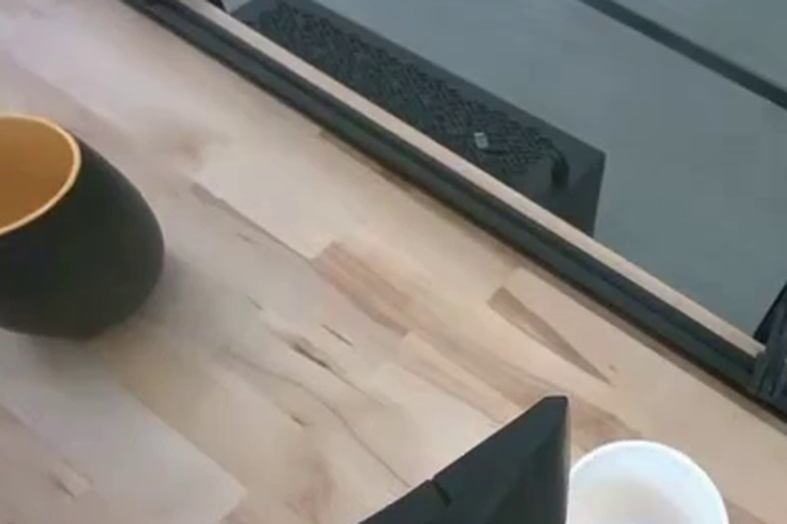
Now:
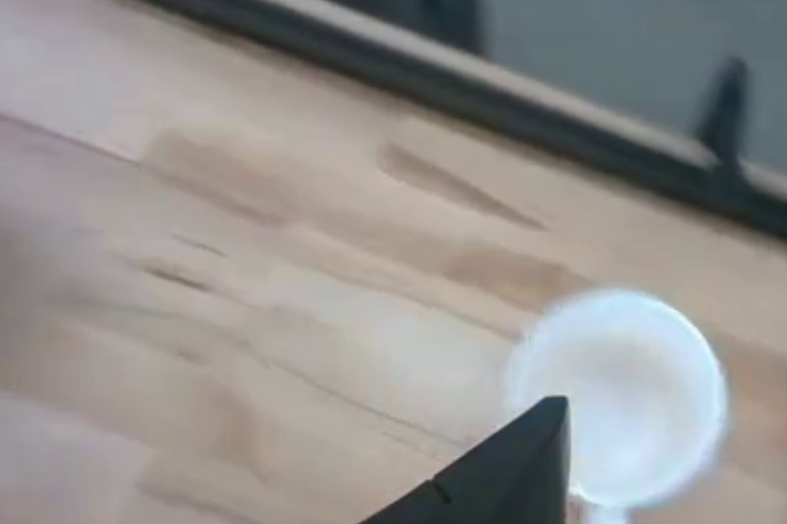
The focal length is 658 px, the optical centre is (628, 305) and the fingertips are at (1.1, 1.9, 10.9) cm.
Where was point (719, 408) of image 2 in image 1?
out of view
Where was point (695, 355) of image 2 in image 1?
[711, 515]
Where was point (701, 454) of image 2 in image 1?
out of view
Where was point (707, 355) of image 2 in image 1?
[721, 516]
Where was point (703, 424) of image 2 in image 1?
out of view
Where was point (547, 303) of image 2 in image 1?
[597, 445]
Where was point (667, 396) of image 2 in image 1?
out of view
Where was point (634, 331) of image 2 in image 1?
[664, 483]
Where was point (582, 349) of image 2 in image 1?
[616, 489]
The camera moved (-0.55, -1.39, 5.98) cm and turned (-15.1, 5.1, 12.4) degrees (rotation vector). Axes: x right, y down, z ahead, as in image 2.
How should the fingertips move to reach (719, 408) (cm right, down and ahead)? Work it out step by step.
In image 1: out of view, so can't triangulate
Estimated depth: about 27.2 cm
Right of the camera = (x - centre x) * depth / focal length = (719 - 628) * 27.2 / 658 = 3.8 cm
Down from the camera = (y - centre y) * depth / focal length = (408 - 305) * 27.2 / 658 = 4.3 cm
From the fingertips = (right, down, depth) - fingertips = (3.8, 4.3, 27.2) - (1.1, 1.9, 10.9) = (2.7, 2.4, 16.3) cm
Is that point where the fingertips would close? no
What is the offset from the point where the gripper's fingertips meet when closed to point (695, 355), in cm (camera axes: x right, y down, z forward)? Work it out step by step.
In image 1: (711, 515)
Lens distortion: small
With the camera's turn undone = (711, 515) rotated by (15.1, -5.1, -12.4) degrees = (672, 320)
Disparity in y = 320 - 355 = -35 px
Pixels from centre = 320 - 305 = 15 px
Depth = (focal length * move down - pixels from centre * move ahead) / disparity = (658 * (-1.39) - 15 * 5.98) / (-35) = (-914.62 - 89.7) / (-35) = -1004.32 / (-35) = 28.7 cm
Right of the camera = (x - centre x) * depth / focal length = (695 - 628) * 28.7 / 658 = 2.9 cm
Down from the camera = (y - centre y) * depth / focal length = (355 - 305) * 28.7 / 658 = 2.2 cm
From the fingertips = (right, down, depth) - fingertips = (2.9, 2.2, 28.7) - (1.1, 1.9, 10.9) = (1.8, 0.3, 17.8) cm
Is that point where the fingertips would close? no
